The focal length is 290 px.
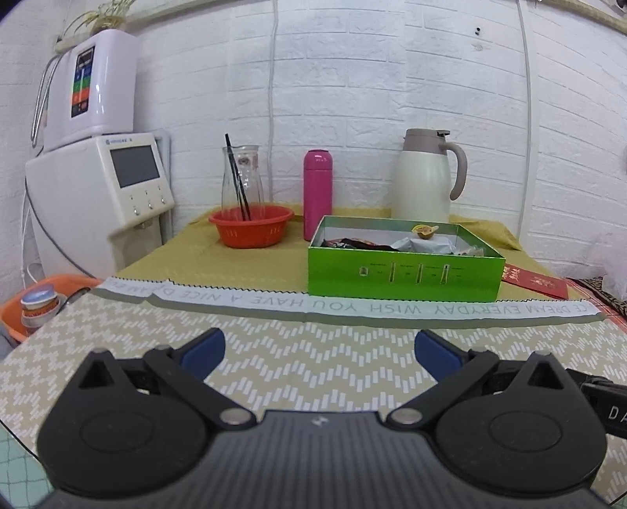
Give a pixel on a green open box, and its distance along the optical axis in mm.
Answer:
(404, 272), 365 mm

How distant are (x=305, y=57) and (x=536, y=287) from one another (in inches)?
27.02

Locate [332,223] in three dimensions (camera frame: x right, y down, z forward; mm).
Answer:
(19, -69, 559)

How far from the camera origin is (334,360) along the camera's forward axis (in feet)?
0.884

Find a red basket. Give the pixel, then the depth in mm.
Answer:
(251, 225), 526 mm

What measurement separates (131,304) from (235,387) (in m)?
0.228

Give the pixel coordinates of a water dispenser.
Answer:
(102, 188)

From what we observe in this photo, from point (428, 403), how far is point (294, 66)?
716mm

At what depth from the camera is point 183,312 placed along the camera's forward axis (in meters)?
0.335

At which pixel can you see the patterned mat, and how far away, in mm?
[314, 352], 278 mm

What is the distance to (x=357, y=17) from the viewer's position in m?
0.516

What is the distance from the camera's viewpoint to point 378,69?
56.3cm

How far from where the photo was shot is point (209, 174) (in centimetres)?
68.6

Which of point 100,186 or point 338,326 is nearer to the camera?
point 338,326

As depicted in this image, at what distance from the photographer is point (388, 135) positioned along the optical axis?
2.031 feet

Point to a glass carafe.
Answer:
(241, 176)

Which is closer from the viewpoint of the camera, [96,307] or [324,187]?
[96,307]

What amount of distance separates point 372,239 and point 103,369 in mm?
522

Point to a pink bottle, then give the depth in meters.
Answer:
(318, 194), 0.595 meters

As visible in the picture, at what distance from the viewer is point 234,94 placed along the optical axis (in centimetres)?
61.0

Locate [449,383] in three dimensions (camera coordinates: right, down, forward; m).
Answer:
(0.036, 0.035, 0.072)

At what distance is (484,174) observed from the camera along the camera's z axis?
0.623 metres

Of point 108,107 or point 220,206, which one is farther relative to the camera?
point 220,206
